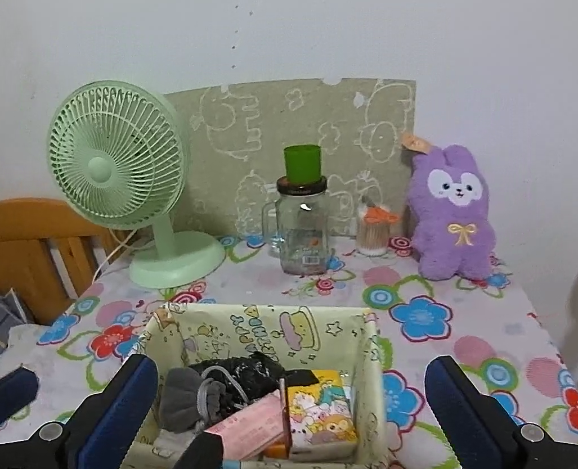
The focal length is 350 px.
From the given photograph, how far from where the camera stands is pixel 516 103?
1.594 ft

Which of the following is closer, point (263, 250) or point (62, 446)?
point (62, 446)

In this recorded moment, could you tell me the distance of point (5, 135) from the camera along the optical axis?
629 millimetres

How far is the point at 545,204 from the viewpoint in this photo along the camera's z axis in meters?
0.548

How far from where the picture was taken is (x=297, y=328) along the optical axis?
0.960 ft

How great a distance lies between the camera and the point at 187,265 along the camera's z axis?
21.13 inches

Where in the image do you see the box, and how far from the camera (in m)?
(372, 384), 0.212 m

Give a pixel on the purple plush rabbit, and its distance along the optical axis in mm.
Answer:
[454,215], 466 mm

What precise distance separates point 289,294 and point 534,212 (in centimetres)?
50.8

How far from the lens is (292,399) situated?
244 mm

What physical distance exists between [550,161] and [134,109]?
2.279ft

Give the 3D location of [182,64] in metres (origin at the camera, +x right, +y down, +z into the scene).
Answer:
(-0.187, -0.305, 0.542)

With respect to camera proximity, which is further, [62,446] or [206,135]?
[206,135]

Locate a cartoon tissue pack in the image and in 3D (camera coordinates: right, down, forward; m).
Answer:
[322, 412], at (0.025, 0.132, 0.233)

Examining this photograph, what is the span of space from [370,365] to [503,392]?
7.32 inches

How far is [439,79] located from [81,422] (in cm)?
61.0

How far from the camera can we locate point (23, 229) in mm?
706

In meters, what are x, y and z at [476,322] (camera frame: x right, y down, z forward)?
(0.241, 0.108, 0.386)

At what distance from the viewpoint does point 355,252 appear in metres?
0.575

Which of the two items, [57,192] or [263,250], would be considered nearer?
[263,250]
